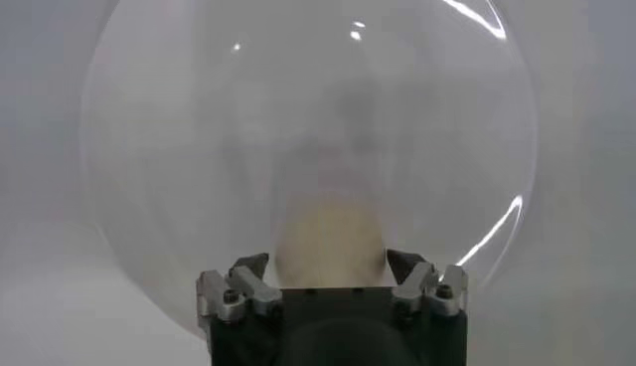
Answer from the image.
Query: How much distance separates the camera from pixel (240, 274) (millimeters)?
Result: About 174 millimeters from the camera.
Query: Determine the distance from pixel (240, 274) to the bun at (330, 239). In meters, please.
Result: About 0.077 meters.
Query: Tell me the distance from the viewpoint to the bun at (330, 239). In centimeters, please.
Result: 23.2 centimeters from the camera.
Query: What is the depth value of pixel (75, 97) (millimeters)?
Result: It's 241 millimeters away.
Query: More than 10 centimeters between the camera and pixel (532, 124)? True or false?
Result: true
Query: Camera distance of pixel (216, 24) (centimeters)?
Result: Roughly 23.6 centimeters from the viewpoint.
